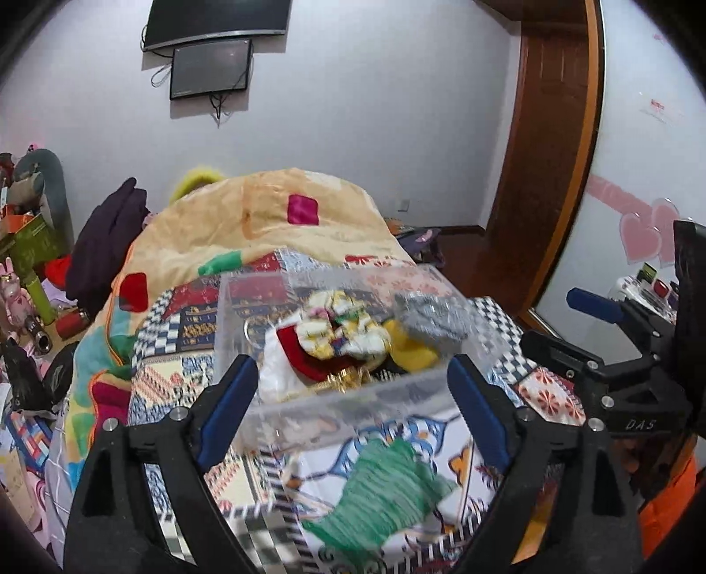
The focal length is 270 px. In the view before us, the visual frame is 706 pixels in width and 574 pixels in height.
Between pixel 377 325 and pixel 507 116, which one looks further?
pixel 507 116

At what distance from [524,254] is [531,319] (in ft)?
2.604

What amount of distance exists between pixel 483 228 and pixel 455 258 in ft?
2.189

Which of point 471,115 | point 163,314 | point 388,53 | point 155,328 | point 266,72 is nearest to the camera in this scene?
point 155,328

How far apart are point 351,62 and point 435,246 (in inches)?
47.98

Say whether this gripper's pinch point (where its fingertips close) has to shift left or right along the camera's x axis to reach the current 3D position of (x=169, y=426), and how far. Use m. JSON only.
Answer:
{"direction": "left", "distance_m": 0.054}

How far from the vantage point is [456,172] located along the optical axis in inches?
71.06

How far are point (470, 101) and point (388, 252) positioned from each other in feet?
5.396

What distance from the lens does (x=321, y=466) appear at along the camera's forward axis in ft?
0.606

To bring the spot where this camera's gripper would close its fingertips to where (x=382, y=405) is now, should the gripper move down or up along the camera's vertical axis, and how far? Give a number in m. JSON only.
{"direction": "down", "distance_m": 0.058}

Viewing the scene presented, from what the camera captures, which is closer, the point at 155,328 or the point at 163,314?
the point at 155,328

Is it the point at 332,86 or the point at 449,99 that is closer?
the point at 332,86

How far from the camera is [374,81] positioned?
122.4 cm

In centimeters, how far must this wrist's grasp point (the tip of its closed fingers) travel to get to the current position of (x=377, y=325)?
11.3

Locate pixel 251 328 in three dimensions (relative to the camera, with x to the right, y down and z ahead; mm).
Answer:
(-118, 50, 298)

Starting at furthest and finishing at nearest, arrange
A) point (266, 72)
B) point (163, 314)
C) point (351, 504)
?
point (266, 72) > point (163, 314) > point (351, 504)

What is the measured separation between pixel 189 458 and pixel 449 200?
2.164 m

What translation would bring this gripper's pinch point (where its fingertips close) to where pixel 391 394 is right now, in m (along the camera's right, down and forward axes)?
(0.028, 0.045, 0.057)

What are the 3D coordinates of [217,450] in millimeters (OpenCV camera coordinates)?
(-41, 50, 63)

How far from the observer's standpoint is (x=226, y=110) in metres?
1.042

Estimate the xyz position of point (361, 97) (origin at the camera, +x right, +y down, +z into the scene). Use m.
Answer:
(0.043, -1.056, 1.262)

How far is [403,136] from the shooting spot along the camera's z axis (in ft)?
4.926

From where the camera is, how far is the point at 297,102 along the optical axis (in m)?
1.163

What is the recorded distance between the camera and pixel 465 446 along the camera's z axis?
20.8 centimetres

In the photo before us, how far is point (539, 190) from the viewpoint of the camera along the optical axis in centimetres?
153.2

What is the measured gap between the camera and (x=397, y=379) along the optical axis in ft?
0.601

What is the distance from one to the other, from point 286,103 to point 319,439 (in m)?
1.460
